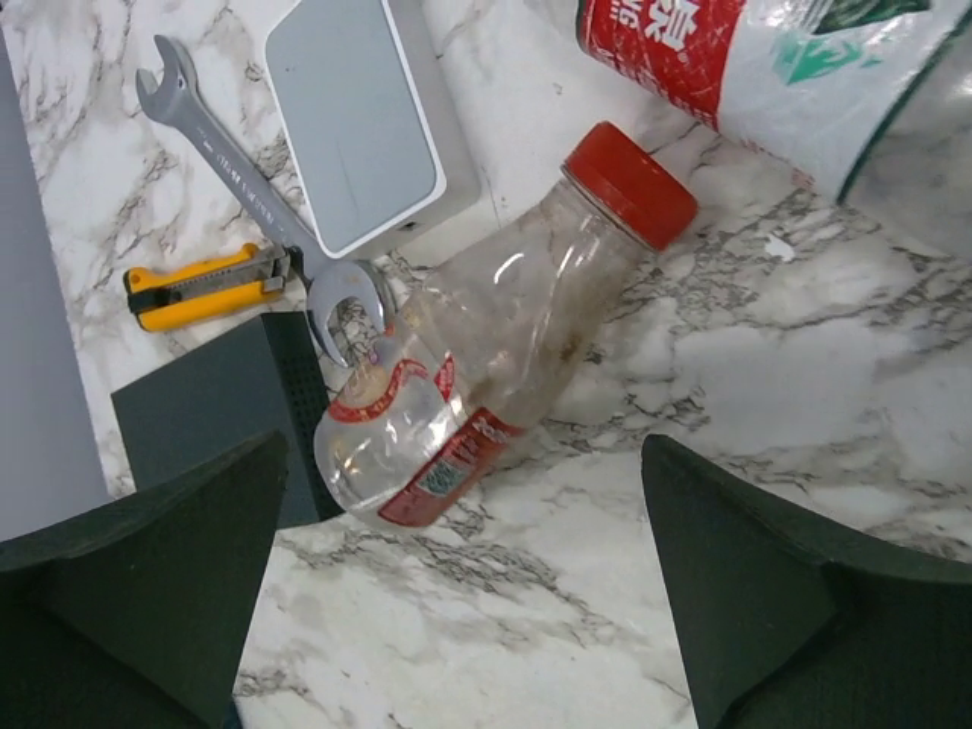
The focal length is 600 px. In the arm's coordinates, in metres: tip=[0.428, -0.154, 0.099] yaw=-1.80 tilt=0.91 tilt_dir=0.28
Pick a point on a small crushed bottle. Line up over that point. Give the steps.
Small crushed bottle: at (477, 356)
Spot straight below the gripper: (545, 418)
Gap right in the picture ≈ -0.017 m
Gap up in the picture ≈ 0.020 m
Picture right, in the arm's axes = (cos(yaw), sin(yaw)) = (cos(-1.80), sin(-1.80)) = (-0.227, -0.974)
Picture up, in the arm's axes = (-sin(yaw), cos(yaw)) = (0.974, -0.227)
Move = gap right * picture right + gap up * picture up = -0.017 * (-0.227, -0.974) + 0.020 * (0.974, -0.227) = (0.023, 0.012) m
Goal = tip + move = (0.428, -0.154) + (0.023, 0.012) = (0.451, -0.142) m
Length of the move = sqrt(0.023^2 + 0.012^2) = 0.026 m
Lined up already (within 0.02 m)? 0.026 >= 0.02, so no
